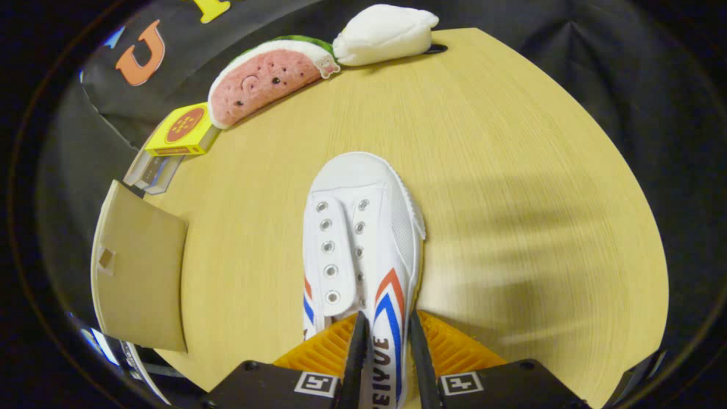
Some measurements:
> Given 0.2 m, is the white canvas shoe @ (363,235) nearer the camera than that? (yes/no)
Yes.
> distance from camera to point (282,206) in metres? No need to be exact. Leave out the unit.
0.25
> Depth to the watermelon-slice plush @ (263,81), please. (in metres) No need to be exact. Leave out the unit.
0.35
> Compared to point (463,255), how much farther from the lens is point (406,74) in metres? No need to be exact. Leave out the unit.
0.17
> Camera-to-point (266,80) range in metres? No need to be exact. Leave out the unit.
0.35
